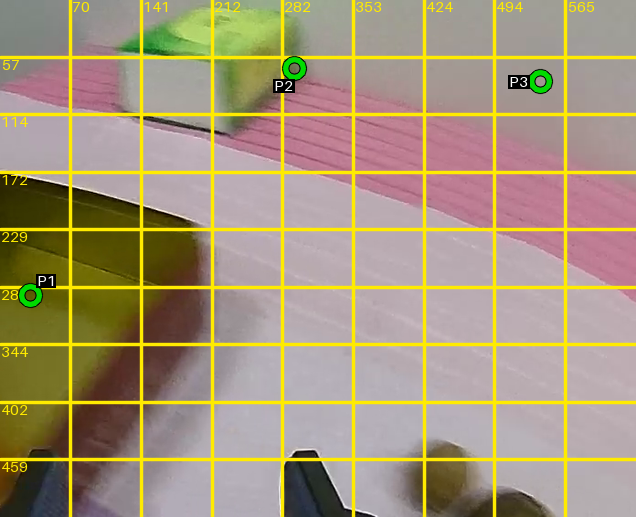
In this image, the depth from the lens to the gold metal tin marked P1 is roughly 251 mm.
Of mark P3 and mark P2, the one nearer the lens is mark P3.
